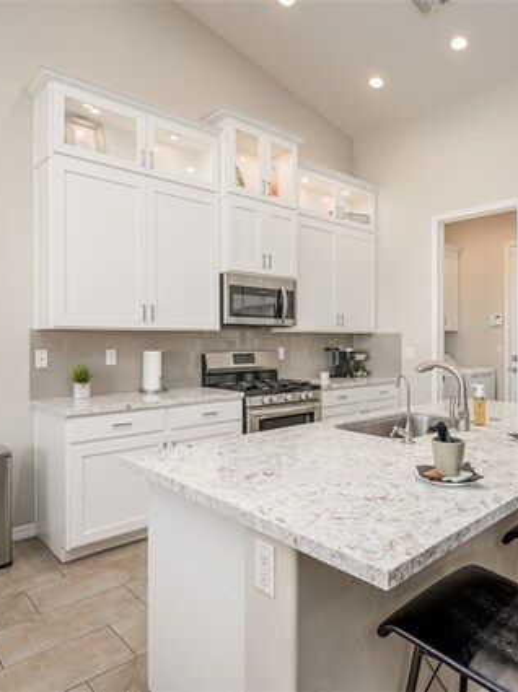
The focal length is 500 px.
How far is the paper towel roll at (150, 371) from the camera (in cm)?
359.0
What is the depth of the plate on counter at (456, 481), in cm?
135.6
